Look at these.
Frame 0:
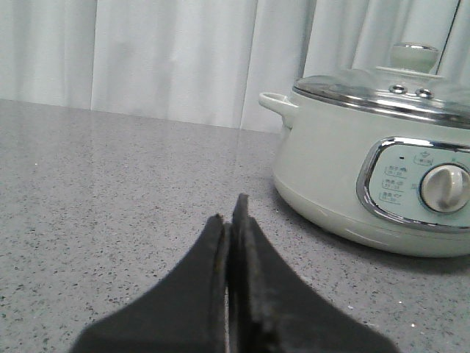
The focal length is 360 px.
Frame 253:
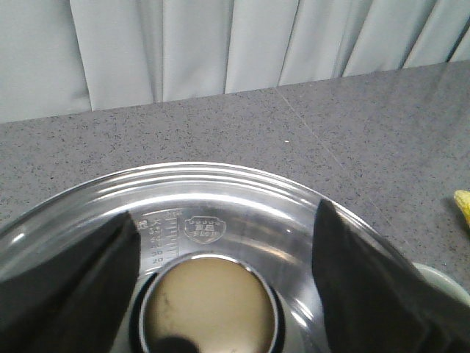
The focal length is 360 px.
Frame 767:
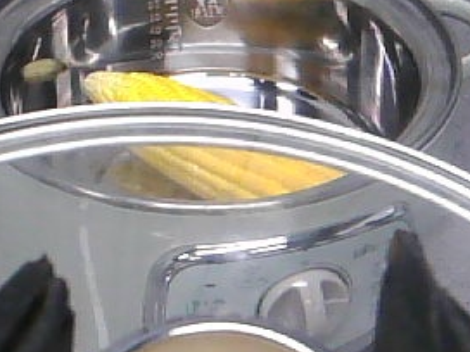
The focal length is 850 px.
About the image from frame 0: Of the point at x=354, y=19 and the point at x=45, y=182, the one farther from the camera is the point at x=354, y=19.
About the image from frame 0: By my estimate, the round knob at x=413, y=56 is 37.1cm from the camera.
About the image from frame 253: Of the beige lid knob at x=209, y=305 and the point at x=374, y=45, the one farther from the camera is the point at x=374, y=45.
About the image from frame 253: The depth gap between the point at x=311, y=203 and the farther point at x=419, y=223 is 18.0cm.
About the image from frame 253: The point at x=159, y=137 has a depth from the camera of 45.4cm.
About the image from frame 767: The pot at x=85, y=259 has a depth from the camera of 37.4cm.
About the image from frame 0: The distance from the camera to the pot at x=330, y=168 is 32.9cm.
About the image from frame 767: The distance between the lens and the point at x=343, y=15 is 46.6cm.
